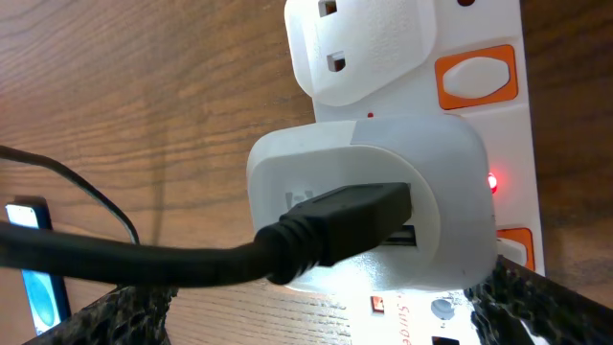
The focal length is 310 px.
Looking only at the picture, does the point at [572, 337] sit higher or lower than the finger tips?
lower
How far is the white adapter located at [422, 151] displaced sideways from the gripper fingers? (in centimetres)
right 2.7 cm
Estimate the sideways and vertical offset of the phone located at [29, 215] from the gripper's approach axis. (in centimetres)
left 26.3 cm, then down 8.9 cm
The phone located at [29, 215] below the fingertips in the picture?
no
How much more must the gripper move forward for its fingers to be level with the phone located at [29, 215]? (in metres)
0.176 m
